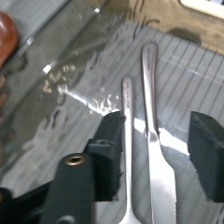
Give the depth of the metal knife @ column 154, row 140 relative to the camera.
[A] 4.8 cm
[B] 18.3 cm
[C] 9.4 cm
B
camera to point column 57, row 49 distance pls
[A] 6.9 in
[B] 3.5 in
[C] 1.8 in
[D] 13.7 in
A
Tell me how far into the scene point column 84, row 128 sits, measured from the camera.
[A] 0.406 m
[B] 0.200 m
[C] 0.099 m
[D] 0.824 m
B
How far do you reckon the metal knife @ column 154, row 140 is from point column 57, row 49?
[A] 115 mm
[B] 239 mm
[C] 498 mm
A
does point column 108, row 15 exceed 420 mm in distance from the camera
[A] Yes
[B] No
B
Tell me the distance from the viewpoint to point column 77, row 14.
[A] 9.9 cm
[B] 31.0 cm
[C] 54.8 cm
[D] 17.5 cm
D
